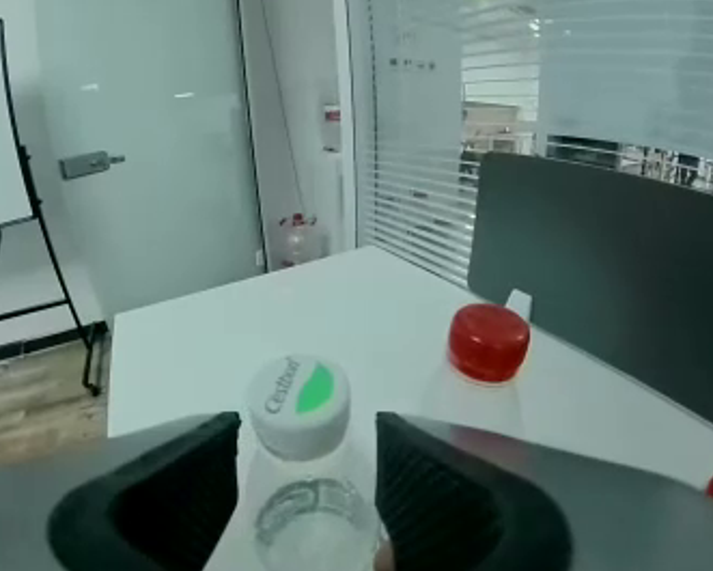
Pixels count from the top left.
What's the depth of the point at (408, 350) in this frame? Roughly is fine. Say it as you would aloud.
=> four hundred fifty-eight millimetres
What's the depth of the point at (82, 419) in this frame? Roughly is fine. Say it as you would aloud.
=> one thousand thirty-nine millimetres
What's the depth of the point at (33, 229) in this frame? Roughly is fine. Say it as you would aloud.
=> one thousand forty-two millimetres
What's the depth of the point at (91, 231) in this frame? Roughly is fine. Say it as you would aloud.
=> one thousand sixty-one millimetres
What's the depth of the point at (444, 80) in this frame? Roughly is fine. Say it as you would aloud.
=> five hundred fifty millimetres
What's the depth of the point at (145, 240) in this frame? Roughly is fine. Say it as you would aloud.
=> one thousand two hundred forty millimetres
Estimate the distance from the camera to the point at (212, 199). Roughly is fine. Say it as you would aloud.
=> one thousand four hundred one millimetres
